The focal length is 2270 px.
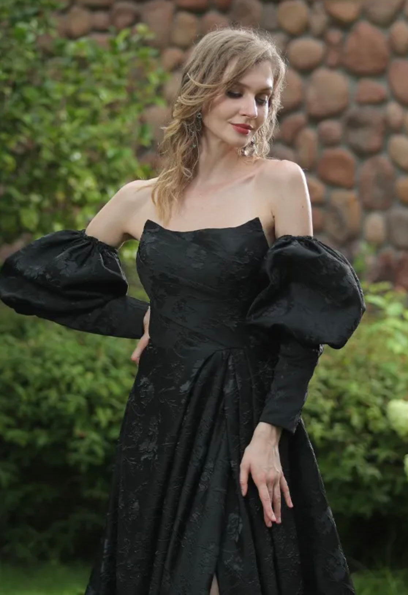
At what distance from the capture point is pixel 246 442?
15.9 ft

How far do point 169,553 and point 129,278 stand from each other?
6571 millimetres

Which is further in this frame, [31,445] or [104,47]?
[104,47]

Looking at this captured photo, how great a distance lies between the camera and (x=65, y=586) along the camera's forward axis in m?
8.44

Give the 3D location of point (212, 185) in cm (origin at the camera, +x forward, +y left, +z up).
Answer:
(509, -2, 25)

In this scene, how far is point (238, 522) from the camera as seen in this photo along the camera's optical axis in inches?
188

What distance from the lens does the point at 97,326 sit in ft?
18.6

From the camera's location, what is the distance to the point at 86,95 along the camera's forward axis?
9.98m

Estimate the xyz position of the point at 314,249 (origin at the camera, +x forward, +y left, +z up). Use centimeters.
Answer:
(475, -23, 10)

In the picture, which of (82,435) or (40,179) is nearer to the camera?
(82,435)

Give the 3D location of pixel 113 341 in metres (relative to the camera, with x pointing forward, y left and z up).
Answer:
(9.01, 0.36, -0.18)

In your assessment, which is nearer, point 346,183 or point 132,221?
point 132,221

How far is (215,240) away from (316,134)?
785cm

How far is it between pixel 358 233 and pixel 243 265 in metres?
7.64

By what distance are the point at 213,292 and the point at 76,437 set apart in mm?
3392

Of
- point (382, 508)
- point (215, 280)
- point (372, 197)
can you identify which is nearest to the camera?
point (215, 280)

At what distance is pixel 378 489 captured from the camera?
7.92 metres

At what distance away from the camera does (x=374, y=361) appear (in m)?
8.85

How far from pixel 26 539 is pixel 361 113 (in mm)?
4264

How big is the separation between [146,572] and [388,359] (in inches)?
157

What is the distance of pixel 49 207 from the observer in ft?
33.8

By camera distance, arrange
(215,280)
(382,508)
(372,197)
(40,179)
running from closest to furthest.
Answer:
(215,280) → (382,508) → (40,179) → (372,197)

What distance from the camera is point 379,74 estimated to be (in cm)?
1216
